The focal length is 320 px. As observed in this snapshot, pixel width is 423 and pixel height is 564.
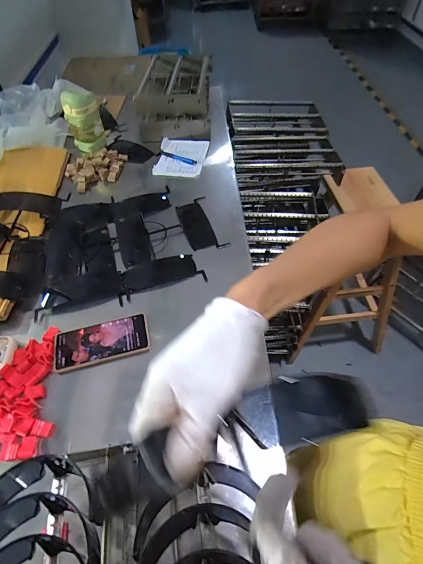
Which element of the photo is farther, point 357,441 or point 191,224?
point 191,224

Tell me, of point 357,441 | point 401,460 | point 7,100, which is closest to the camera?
point 401,460

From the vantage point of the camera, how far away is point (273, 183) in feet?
3.116

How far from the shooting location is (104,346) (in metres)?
0.549

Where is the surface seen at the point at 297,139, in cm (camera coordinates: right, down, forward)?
(27.6, -45.8, 102.6)

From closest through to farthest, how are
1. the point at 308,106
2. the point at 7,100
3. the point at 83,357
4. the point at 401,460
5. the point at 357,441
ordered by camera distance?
the point at 401,460 → the point at 357,441 → the point at 83,357 → the point at 7,100 → the point at 308,106

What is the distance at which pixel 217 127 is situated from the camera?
1.097m

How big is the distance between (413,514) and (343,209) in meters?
0.892

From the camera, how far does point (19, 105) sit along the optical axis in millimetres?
954

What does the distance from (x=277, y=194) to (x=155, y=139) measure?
0.406 m

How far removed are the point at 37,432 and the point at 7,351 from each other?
0.505ft

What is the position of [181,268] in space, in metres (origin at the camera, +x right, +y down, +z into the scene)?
(-0.072, -0.033, 0.763)

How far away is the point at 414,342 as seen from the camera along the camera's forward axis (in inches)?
56.52

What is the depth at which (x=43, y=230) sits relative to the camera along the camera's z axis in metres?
0.743

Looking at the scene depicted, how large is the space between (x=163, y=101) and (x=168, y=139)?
0.331 ft

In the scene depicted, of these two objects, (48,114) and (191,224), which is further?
(48,114)

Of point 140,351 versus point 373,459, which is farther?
point 140,351

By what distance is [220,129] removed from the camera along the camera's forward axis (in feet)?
3.610

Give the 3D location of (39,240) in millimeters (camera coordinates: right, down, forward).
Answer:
(-378, -91, 699)

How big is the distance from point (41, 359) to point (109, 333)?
114 millimetres

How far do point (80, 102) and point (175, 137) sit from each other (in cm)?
26.8

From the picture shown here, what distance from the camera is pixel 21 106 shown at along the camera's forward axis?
968 millimetres

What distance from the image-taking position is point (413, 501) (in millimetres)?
302
